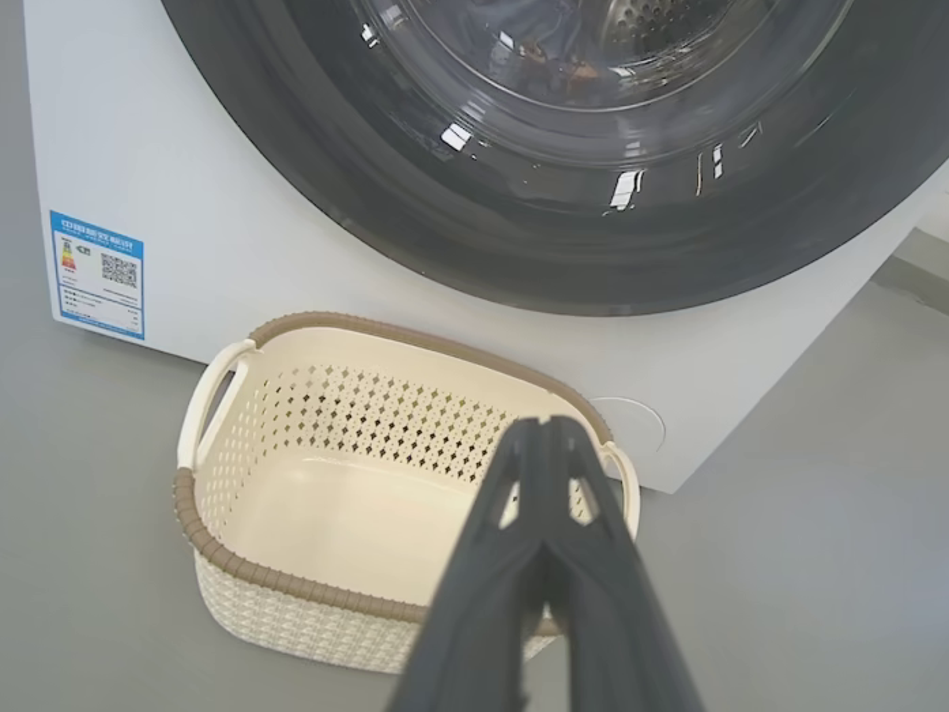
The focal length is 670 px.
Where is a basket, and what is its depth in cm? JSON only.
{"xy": [334, 483], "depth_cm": 54.4}
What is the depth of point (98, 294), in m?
0.504
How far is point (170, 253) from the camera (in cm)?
47.8
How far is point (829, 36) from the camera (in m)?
0.364
